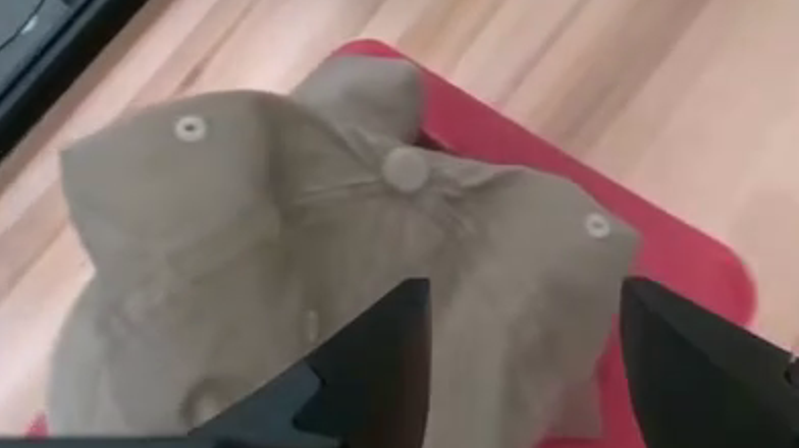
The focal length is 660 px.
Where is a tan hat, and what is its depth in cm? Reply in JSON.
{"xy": [263, 208], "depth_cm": 19.4}
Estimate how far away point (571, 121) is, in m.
0.309
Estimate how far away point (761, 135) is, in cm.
28.8
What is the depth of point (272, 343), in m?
0.187
